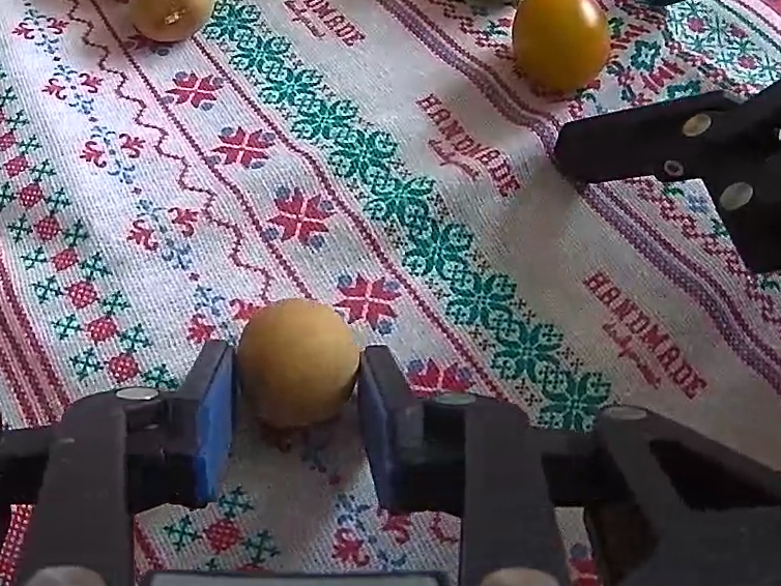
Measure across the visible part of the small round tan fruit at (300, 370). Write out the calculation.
Physical size ≈ 2.6 cm
Opposite edges: (291, 299), (309, 430)
Size in pixels = √((309 - 291)² + (430 - 299)²) = 132 px
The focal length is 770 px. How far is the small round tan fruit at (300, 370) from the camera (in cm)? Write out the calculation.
Distance = focal length · physical size / size in pixels = 770 · 2.6 / 132 = 15.2 cm
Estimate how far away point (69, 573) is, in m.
0.063
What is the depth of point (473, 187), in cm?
19.5
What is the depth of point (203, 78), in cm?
22.8
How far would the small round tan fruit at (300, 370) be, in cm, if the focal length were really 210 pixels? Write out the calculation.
Distance = focal length · physical size / size in pixels = 210 · 2.6 / 132 = 4.1 cm
